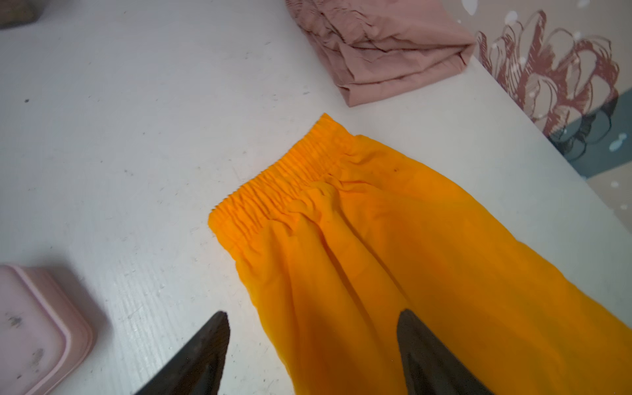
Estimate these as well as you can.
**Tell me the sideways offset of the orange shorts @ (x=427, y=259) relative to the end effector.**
Right: 11.9 centimetres.

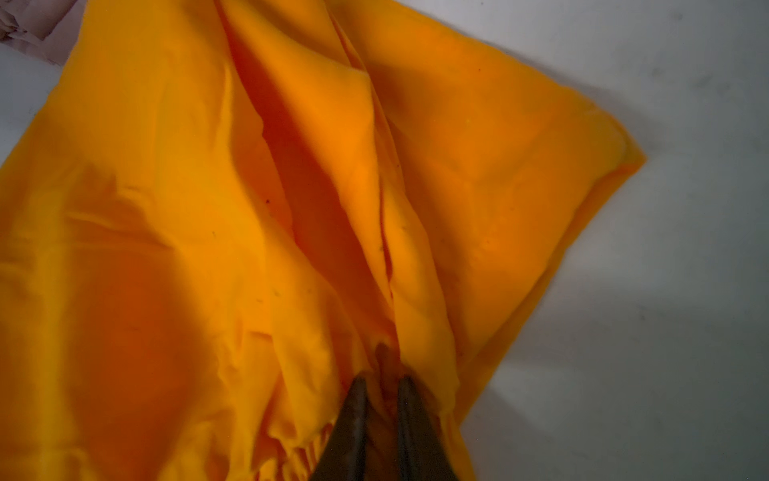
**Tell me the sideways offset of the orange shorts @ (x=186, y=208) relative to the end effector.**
Left: 8.1 centimetres.

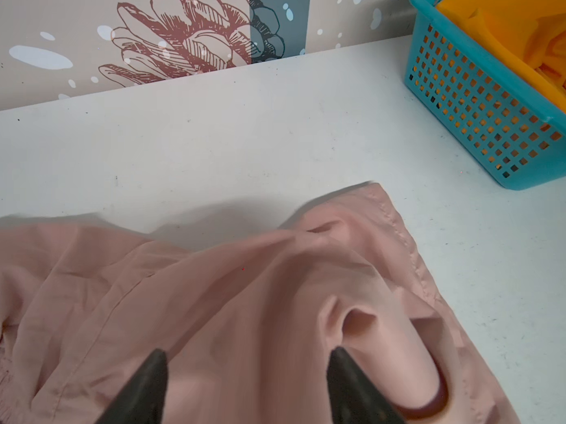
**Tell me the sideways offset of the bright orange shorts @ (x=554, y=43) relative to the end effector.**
Right: 34.0 centimetres.

